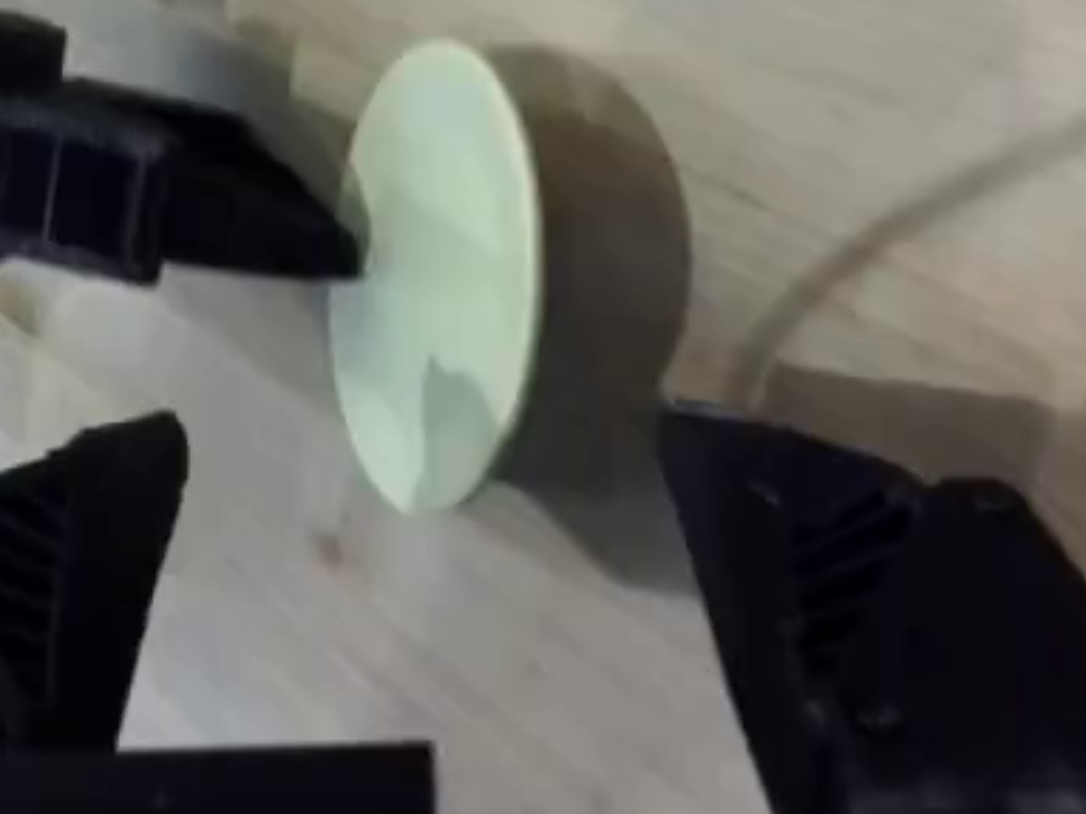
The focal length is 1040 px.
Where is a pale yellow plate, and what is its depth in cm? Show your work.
Position in the image: (438, 319)
Edges: (435, 43), (435, 509)
Span in pixels = 509 − 43 = 466 px
Real span ≈ 11.3 cm
Distance from the camera = focal length × real span / span in pixels = 1040 × 11.3 / 466 = 25.2 cm
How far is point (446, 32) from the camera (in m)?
0.279
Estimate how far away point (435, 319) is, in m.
0.260
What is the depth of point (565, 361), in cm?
26.8
